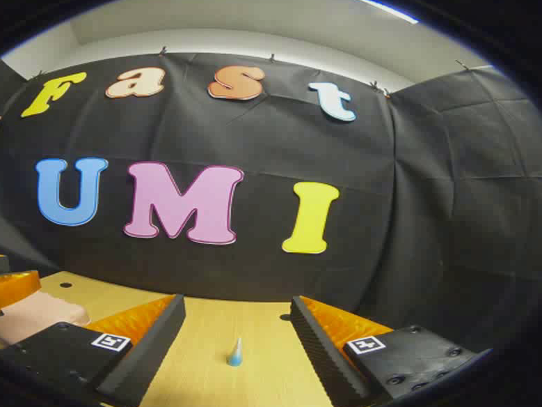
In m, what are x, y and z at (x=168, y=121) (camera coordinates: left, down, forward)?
(0.320, -0.319, 0.580)

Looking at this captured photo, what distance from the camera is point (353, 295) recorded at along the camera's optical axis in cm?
83.6

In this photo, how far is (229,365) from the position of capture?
0.337 meters

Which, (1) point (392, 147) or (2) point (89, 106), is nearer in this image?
(2) point (89, 106)

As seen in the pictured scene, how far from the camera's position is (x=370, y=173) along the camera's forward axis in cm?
79.0

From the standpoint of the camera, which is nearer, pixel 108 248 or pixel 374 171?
pixel 108 248

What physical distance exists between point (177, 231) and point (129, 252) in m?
0.208

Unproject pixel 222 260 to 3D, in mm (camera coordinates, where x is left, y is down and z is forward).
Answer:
(158, 214, 671)

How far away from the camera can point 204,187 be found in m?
0.630

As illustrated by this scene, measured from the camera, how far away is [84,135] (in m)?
0.489

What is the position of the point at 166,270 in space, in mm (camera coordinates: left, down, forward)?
(355, 255, 627)

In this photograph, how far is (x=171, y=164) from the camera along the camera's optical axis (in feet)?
1.954

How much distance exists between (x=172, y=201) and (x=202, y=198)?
94 mm

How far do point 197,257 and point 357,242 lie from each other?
62.1 cm

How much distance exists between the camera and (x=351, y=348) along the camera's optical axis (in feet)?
0.204

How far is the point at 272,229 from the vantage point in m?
0.702

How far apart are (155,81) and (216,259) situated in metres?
0.796

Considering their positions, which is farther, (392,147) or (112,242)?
(392,147)

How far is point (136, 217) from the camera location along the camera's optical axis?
57.8 centimetres

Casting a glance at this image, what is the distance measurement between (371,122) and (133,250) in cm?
112.7

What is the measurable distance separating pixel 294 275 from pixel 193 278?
0.373 metres
